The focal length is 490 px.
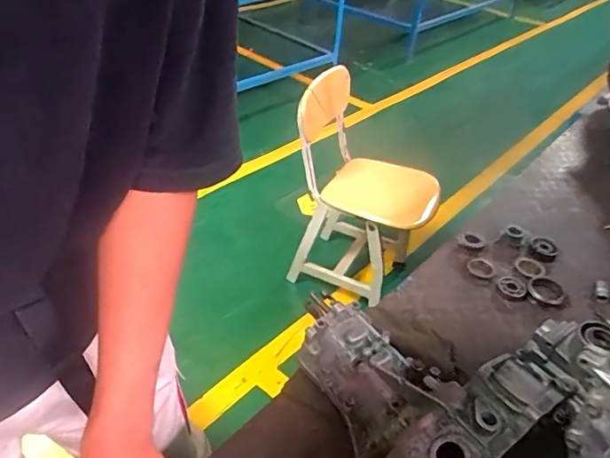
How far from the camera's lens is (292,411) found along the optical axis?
0.72 m

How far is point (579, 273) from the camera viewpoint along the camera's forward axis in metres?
1.00

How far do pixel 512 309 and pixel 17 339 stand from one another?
811 mm

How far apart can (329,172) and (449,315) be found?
1.19 meters

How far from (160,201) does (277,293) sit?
1679 millimetres

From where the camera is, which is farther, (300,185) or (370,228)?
(300,185)

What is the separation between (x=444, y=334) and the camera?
85.1 cm

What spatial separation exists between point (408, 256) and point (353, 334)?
1.37 meters

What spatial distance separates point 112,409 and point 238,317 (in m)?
1.31

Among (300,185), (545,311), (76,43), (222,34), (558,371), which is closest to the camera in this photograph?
(76,43)

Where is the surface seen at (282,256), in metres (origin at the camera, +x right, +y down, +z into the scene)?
(-0.101, 0.121, 2.207)

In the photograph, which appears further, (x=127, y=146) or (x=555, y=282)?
(x=555, y=282)

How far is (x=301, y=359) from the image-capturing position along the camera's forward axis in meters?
0.76

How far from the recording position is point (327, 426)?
70.1 centimetres

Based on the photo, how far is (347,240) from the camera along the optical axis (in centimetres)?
209.6

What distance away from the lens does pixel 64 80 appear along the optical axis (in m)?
0.29

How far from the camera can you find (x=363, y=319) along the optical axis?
77.1 cm

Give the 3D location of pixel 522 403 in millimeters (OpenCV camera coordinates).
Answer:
(264, 212, 599)

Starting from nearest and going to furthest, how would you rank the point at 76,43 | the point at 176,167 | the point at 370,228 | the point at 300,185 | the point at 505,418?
the point at 76,43 < the point at 176,167 < the point at 505,418 < the point at 370,228 < the point at 300,185

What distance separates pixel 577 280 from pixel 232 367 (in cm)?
101.7

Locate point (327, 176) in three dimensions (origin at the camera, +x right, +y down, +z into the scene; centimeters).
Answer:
(9.0, -21.2, 198.1)

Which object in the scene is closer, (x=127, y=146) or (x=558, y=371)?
(x=127, y=146)

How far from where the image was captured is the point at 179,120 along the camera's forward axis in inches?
14.61
